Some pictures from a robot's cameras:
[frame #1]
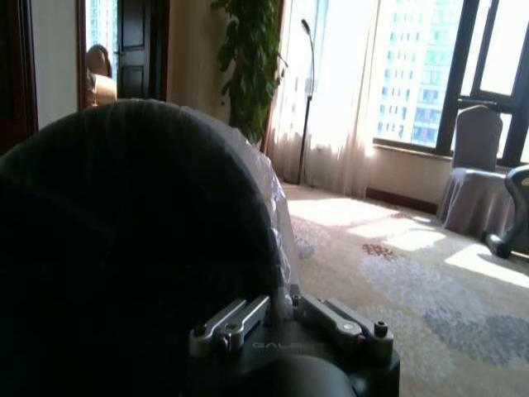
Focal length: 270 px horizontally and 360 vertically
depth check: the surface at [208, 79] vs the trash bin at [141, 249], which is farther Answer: the surface at [208, 79]
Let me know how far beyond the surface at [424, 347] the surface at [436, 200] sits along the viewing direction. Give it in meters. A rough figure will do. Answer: about 2.0 metres
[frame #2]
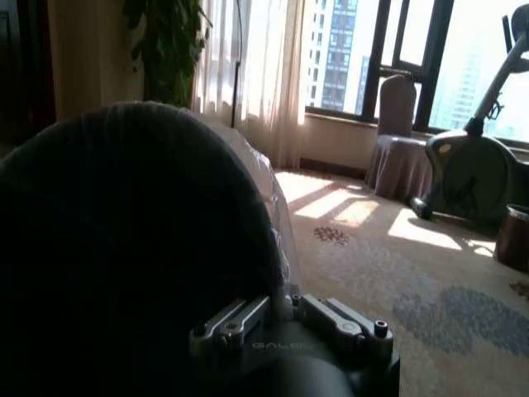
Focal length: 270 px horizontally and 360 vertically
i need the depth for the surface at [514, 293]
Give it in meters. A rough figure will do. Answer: about 1.3 metres
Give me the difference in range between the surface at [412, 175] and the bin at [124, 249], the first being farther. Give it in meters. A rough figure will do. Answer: about 2.3 metres
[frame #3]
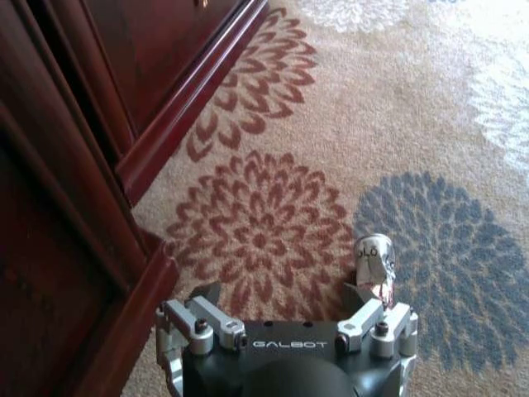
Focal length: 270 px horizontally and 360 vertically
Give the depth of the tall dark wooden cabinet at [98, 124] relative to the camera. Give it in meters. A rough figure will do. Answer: about 0.4 metres
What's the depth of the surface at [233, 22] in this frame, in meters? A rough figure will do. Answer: about 0.7 metres
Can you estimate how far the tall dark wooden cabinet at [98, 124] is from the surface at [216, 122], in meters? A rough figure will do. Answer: about 0.2 metres
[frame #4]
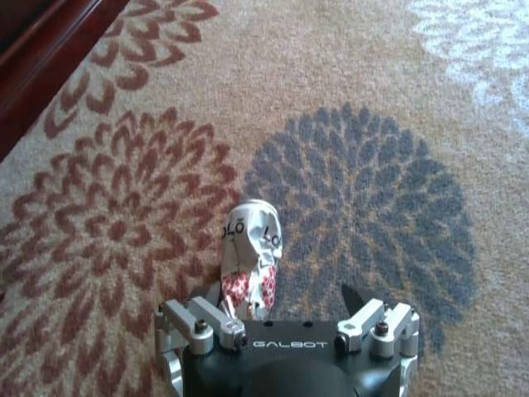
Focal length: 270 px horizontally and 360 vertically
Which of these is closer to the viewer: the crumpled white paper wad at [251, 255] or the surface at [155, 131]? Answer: the crumpled white paper wad at [251, 255]
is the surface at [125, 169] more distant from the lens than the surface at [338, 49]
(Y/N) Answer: N
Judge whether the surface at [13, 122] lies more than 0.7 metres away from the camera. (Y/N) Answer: N
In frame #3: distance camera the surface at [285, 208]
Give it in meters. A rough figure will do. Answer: about 0.4 metres
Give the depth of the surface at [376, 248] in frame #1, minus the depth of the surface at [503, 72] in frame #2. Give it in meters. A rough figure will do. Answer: -0.3 metres
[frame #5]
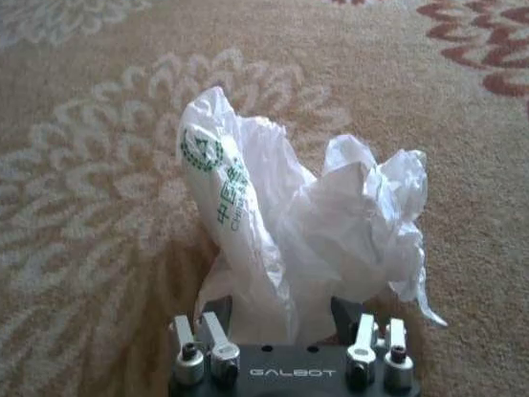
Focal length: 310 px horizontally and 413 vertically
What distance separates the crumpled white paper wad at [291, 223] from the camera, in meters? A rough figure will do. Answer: about 0.2 metres
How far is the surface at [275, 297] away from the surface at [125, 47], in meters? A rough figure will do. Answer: about 0.4 metres
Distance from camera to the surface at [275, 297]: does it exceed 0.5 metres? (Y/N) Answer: N
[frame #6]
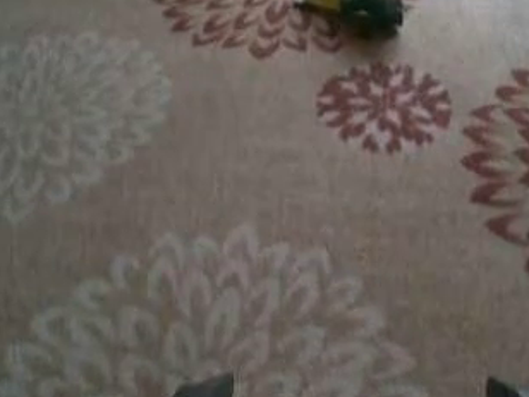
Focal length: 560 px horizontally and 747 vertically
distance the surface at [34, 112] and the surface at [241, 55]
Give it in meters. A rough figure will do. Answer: about 0.3 metres
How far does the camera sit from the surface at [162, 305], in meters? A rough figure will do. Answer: about 0.6 metres
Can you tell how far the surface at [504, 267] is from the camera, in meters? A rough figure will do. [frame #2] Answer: about 1.6 metres
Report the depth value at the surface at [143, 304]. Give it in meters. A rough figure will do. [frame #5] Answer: about 0.3 metres
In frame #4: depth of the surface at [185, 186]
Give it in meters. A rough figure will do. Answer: about 0.3 metres
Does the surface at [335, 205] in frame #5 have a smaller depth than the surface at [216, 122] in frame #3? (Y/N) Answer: Y
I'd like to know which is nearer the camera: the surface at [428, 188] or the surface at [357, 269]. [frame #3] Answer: the surface at [357, 269]
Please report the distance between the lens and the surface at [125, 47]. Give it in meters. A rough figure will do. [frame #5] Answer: about 0.5 metres
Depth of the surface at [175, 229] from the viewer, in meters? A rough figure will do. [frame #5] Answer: about 0.3 metres
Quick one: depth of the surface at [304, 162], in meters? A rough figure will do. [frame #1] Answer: about 3.5 metres
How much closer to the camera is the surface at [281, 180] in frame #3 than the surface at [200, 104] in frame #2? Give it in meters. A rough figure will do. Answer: 2.7 metres
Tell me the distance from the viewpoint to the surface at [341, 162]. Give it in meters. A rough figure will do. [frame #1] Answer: about 3.3 metres
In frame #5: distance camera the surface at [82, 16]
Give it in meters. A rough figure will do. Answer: about 0.6 metres
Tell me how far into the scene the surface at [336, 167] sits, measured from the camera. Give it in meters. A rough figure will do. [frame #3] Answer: about 0.5 metres
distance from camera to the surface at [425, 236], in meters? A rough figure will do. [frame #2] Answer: about 1.8 metres
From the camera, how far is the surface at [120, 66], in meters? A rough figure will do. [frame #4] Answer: about 0.4 metres
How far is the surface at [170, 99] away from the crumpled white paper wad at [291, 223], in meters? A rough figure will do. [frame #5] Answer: about 0.3 metres
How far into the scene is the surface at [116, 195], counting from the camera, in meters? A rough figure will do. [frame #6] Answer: about 0.8 metres
